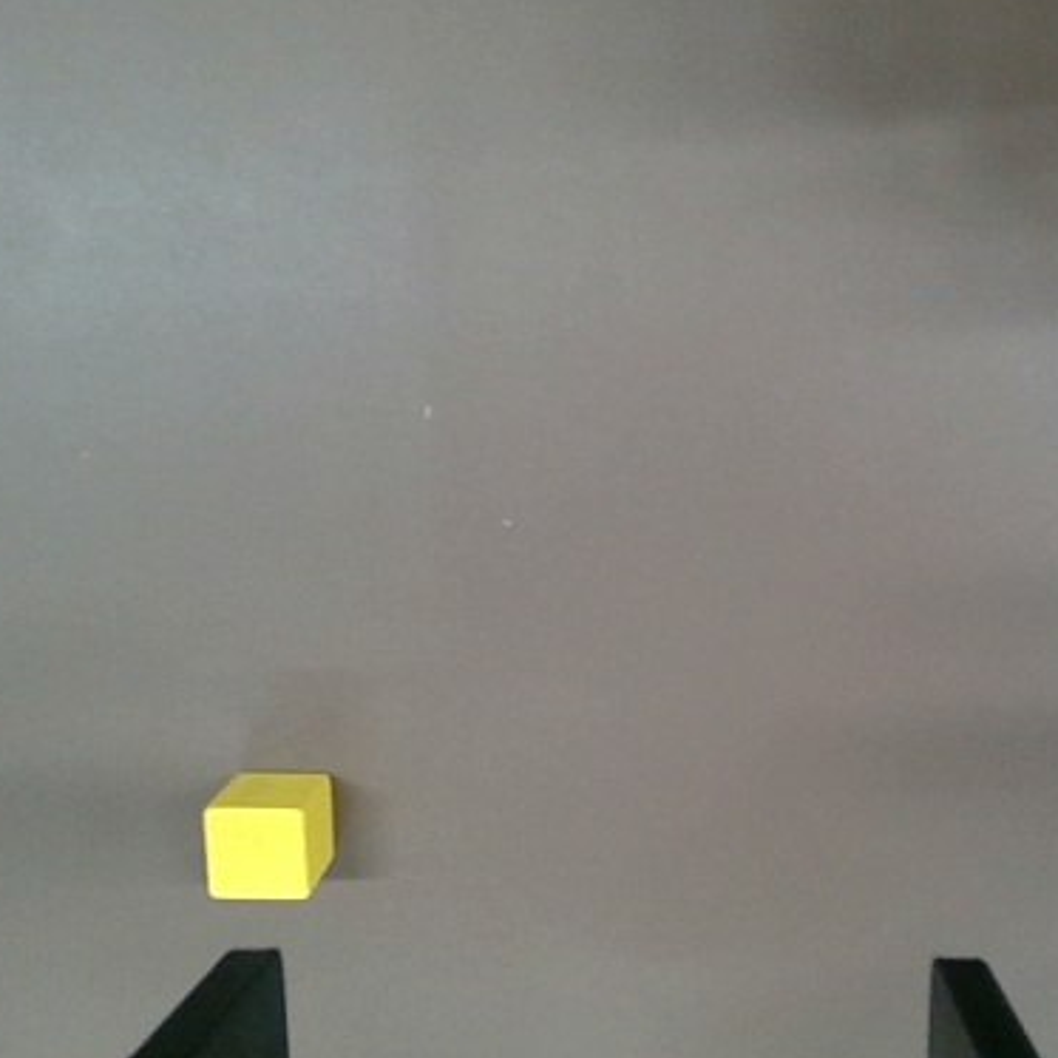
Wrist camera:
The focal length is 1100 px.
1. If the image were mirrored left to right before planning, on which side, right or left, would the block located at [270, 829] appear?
Right.
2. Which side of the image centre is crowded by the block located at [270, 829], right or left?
Left.
